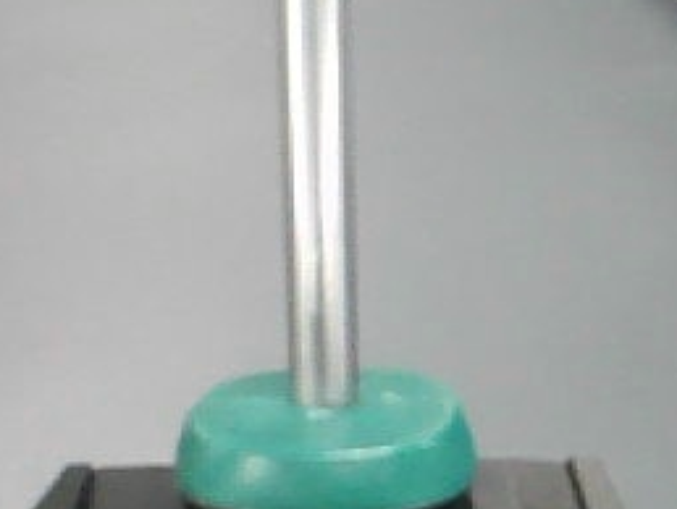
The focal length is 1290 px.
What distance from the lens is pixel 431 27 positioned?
6.916 feet

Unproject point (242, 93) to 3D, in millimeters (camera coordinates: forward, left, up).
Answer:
(1934, 143, 242)

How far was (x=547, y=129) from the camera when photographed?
76.43 inches

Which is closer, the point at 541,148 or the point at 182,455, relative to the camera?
the point at 182,455

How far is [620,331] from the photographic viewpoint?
1.663 metres

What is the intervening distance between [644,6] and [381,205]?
2.356 ft

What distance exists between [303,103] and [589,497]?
0.042 metres

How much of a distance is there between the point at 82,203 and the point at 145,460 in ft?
1.394

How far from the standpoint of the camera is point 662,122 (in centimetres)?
198.5

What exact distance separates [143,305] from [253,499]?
1.524 m

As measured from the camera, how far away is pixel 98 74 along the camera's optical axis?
193.0 centimetres

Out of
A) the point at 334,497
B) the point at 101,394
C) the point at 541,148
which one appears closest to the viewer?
the point at 334,497

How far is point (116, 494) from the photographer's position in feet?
0.361

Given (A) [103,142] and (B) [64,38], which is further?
(B) [64,38]

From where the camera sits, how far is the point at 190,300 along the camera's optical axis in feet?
5.329

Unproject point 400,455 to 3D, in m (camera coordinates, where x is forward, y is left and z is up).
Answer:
(0.106, -0.005, -0.016)

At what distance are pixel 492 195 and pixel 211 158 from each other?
15.68 inches

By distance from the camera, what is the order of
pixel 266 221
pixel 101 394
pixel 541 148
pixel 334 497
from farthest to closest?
pixel 541 148
pixel 266 221
pixel 101 394
pixel 334 497

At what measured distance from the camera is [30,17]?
2.018 meters

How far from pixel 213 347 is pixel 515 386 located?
36.9 cm

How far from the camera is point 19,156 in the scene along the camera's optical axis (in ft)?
5.856

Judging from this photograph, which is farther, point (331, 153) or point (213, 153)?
point (213, 153)

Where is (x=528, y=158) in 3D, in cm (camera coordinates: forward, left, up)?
(189.1, -27.8, 14.0)
